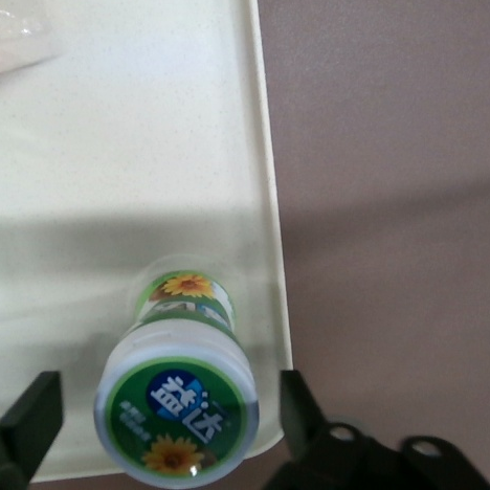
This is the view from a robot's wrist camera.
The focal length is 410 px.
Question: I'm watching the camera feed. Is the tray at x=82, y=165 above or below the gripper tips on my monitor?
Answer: above

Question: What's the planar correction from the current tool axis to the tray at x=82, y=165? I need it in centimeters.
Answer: left: 4.7 cm and up: 8.3 cm

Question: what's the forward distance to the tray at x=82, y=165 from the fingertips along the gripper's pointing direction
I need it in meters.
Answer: 0.050 m

